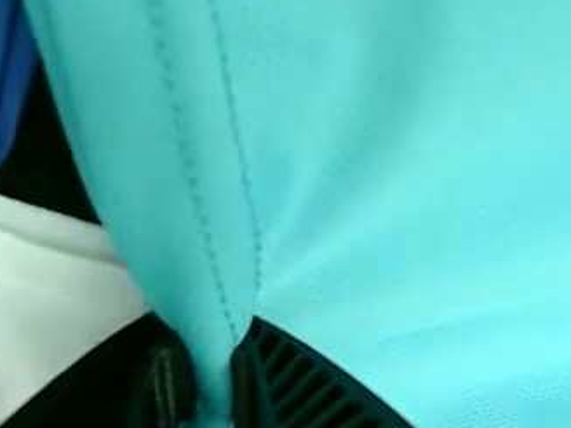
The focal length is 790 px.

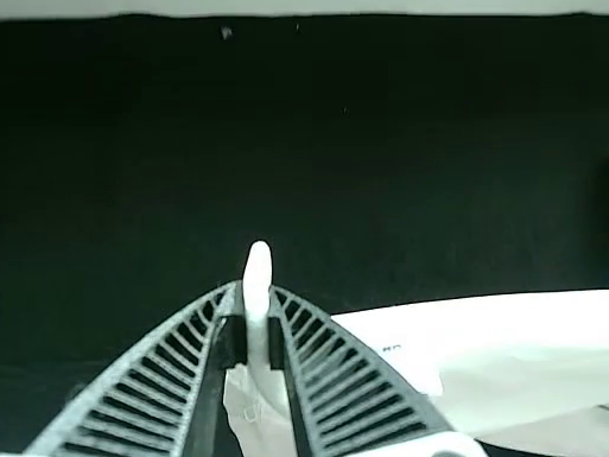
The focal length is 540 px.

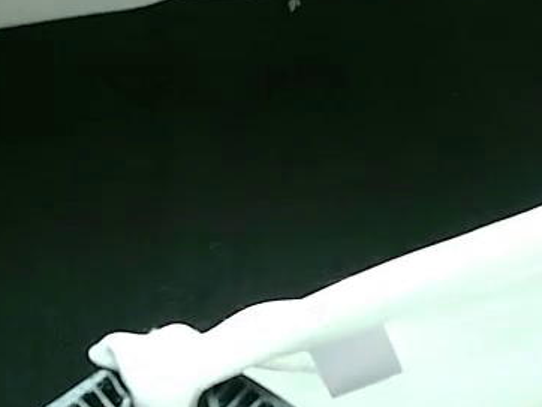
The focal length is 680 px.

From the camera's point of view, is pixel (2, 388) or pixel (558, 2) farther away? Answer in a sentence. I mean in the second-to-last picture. It would be pixel (558, 2).
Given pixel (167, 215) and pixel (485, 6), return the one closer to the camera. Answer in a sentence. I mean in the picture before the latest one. Pixel (167, 215) is closer.
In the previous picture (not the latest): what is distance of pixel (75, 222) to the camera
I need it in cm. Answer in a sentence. It's 42.5 cm away.
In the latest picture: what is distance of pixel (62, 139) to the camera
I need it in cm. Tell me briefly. Somewhere near 45.2 cm.
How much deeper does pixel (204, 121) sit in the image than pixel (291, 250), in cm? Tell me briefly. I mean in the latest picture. About 6.0 cm.
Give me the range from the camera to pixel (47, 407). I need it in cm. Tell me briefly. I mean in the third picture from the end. Estimated at 10.5 cm.
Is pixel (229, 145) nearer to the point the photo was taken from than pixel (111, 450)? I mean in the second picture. no
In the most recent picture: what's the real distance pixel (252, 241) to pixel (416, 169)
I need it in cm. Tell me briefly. Just about 10.6 cm.
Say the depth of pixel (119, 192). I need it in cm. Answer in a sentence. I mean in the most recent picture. It's 42.3 cm away.
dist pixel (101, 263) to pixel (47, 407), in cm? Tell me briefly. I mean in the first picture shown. roughly 4.8 cm
